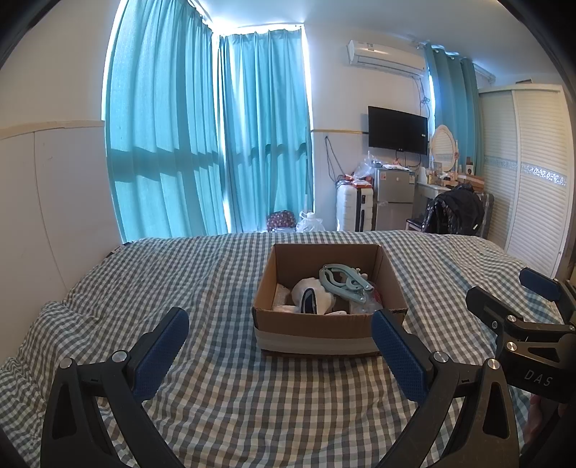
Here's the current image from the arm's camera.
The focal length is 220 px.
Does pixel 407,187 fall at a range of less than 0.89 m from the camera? No
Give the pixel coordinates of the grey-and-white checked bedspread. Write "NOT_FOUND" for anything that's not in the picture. 216,274
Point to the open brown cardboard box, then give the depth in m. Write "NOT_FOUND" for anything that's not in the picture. 329,326, 0.3 m
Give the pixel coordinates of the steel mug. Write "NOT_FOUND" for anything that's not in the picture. NOT_FOUND
